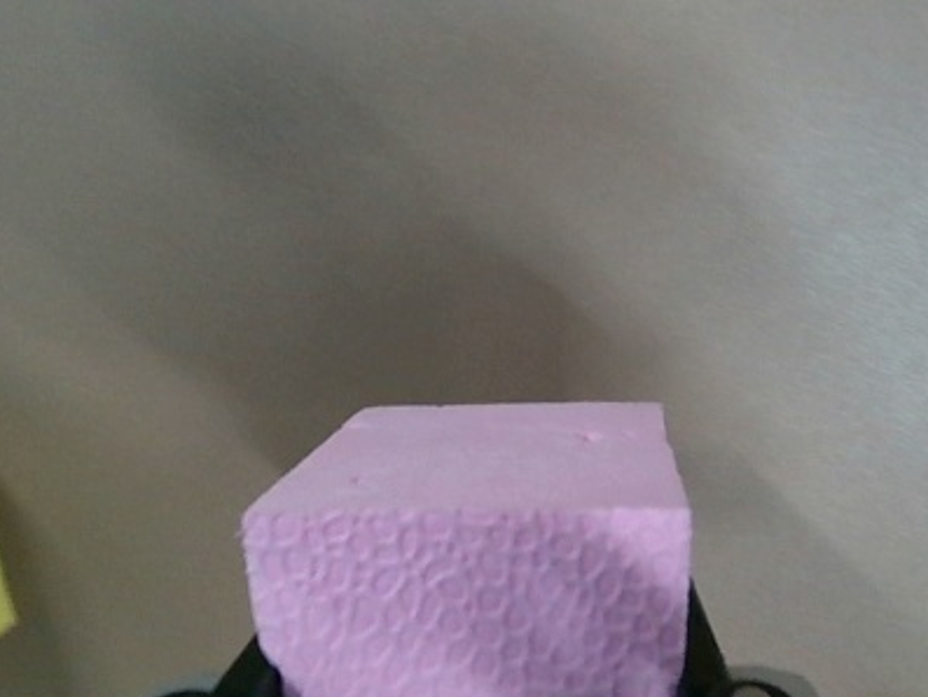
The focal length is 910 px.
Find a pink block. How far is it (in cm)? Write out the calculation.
Pixel: (471, 571)
Edge pixels: (258, 623), (683, 623)
Span in the image = 683 − 258 = 425 px
True span ≈ 5.6 cm
Distance = focal length × true span / span in the image = 910 × 5.6 / 425 = 12.0 cm
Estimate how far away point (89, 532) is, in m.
0.248
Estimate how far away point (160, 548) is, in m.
0.246
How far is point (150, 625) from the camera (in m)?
0.250
